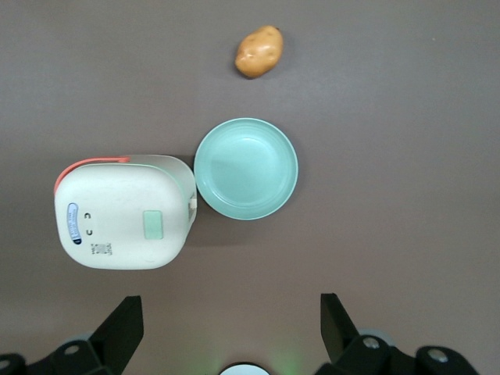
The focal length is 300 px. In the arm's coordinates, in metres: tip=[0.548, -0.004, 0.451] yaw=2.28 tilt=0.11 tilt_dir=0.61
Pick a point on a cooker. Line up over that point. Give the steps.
Cooker: at (125, 213)
Where the gripper would land: (251, 160)
Offset right in the picture ≈ -0.177 m
Offset up in the picture ≈ -0.044 m
Picture right, in the arm's axes = (cos(yaw), sin(yaw)) = (cos(2.28), sin(2.28)) = (-0.651, 0.759)
Picture up, in the arm's axes = (-sin(yaw), cos(yaw)) = (-0.759, -0.651)
Move = offset right × picture right + offset up × picture up = -0.177 × (-0.651, 0.759) + (-0.044) × (-0.759, -0.651) = (0.149, -0.106) m
Target = tip + move = (0.548, -0.004) + (0.149, -0.106) = (0.697, -0.110) m
Distance to move = √(0.149² + (-0.106)²) = 0.183 m
Lined up to begin with (within 0.02 m)? 0.183 ≥ 0.02, so no
